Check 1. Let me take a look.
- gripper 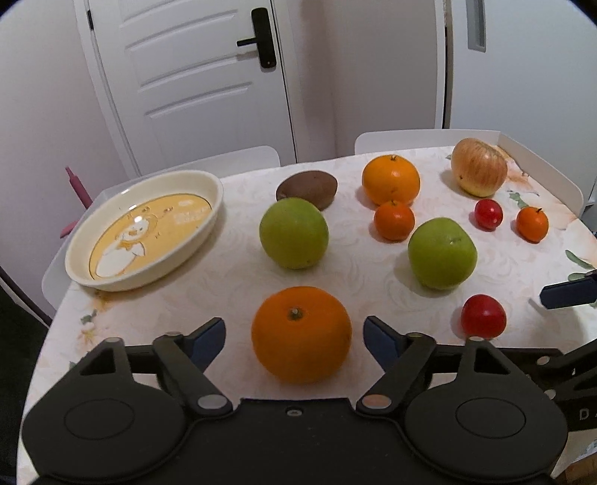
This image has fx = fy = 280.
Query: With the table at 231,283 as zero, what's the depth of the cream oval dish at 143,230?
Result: Around 69 mm
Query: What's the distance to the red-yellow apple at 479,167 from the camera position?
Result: Around 242 mm
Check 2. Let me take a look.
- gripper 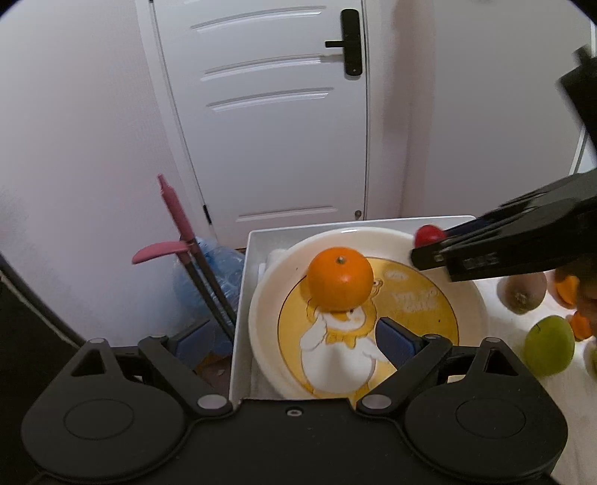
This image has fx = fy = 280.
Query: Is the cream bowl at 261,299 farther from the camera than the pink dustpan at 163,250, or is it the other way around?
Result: The pink dustpan
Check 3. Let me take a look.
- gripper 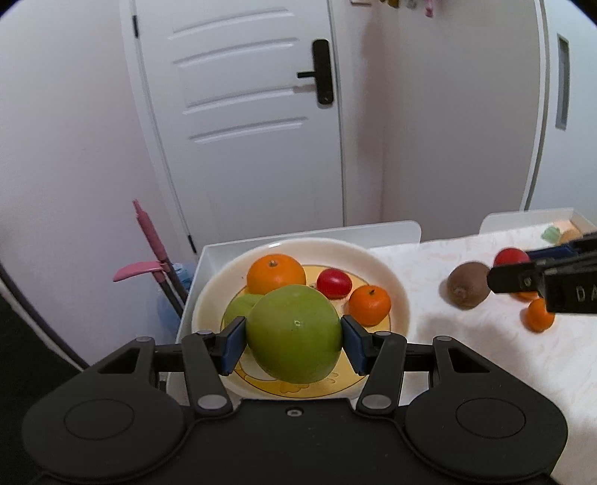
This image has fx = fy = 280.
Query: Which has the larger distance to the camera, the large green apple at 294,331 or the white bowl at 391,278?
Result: The white bowl
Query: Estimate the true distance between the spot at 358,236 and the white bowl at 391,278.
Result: Around 86 mm
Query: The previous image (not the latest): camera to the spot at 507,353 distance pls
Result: Around 73 mm
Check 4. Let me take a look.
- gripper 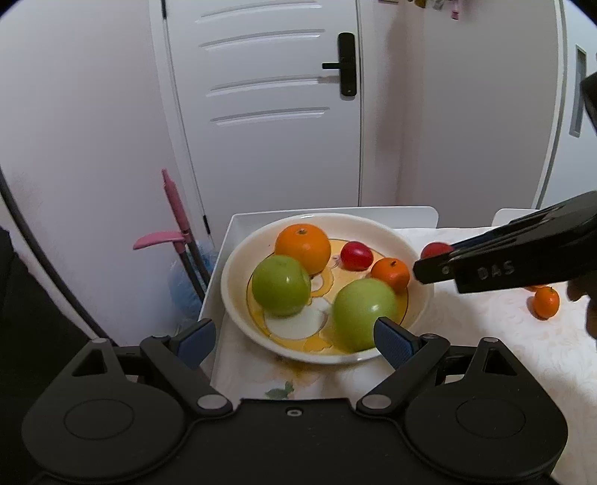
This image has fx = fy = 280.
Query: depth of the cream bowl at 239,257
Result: Around 285 mm
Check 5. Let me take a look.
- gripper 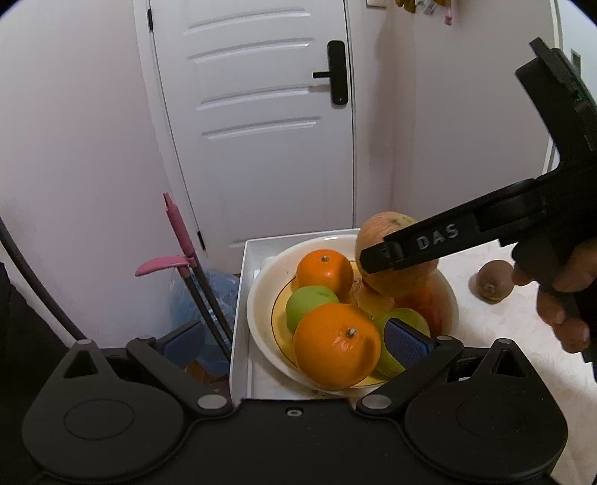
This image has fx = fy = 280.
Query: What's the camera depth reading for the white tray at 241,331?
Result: Around 234 mm
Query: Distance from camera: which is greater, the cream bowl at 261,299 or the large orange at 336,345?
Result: The cream bowl
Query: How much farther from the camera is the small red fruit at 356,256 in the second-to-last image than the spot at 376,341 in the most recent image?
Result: 111 mm
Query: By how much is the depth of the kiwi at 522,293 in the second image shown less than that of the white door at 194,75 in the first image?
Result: 712 mm
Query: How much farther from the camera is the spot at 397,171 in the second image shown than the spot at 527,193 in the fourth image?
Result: 771 mm
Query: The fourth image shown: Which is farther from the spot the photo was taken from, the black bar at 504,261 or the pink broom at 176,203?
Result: The pink broom
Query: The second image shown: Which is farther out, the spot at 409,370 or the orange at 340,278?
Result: The orange at 340,278
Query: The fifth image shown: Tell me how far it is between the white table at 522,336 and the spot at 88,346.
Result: Around 359 mm
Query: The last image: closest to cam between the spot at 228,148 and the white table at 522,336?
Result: The white table at 522,336
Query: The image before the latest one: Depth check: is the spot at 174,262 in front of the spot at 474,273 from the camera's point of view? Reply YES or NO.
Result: NO
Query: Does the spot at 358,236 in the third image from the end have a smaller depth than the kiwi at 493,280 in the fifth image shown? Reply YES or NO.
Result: NO
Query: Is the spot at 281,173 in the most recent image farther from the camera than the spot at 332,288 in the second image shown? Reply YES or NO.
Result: YES
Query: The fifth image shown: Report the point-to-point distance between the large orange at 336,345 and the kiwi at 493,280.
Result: Around 218 mm
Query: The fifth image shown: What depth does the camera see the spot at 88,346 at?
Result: Around 77 mm
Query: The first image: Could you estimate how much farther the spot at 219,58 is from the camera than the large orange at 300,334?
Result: Around 747 mm
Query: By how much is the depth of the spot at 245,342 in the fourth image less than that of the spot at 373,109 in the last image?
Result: 778 mm
